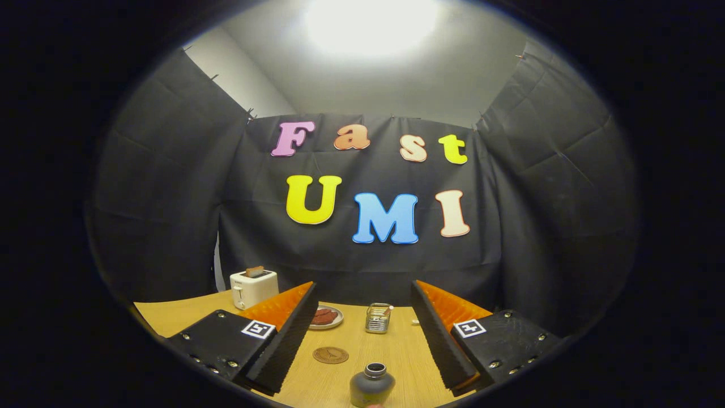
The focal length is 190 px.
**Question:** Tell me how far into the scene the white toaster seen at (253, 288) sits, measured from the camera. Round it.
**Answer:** 51 cm

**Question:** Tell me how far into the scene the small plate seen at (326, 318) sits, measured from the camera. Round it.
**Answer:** 53 cm

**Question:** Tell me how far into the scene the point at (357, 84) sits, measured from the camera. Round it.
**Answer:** 190 cm

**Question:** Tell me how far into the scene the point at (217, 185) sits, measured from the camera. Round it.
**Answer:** 97 cm

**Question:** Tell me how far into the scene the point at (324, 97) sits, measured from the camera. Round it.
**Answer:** 219 cm

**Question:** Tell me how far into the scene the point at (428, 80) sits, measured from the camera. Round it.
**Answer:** 161 cm

